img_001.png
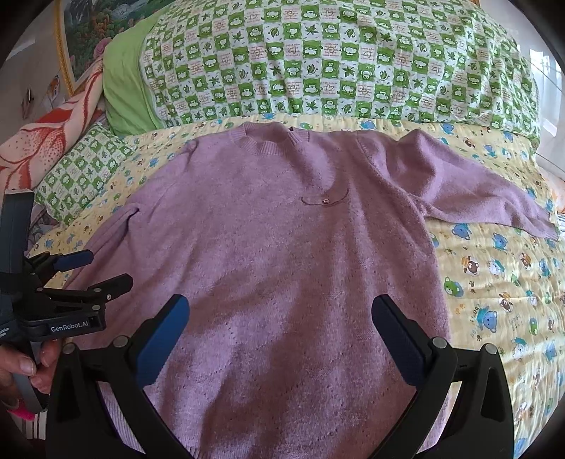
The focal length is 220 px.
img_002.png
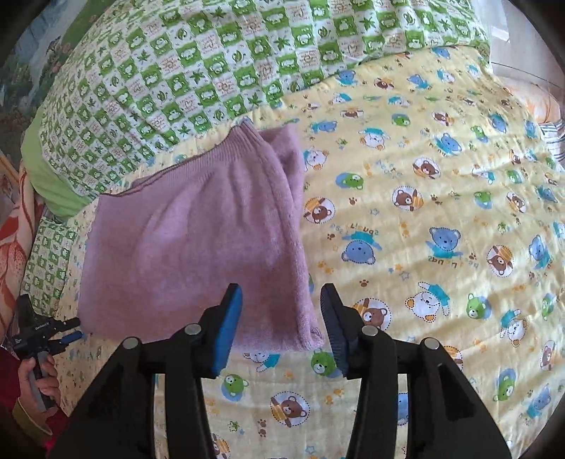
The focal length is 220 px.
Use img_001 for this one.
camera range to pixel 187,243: 0.291 m
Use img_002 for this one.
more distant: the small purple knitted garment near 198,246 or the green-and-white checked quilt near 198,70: the green-and-white checked quilt
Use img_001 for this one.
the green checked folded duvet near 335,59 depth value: 0.355 m
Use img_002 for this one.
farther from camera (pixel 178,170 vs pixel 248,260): pixel 178,170
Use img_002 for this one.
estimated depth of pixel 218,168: 0.287 m
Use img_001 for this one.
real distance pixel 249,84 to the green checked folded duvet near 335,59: 0.216 m
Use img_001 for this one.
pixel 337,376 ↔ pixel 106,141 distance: 0.825 m
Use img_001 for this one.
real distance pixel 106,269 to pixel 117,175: 0.372 m
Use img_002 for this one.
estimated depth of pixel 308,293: 0.161 m
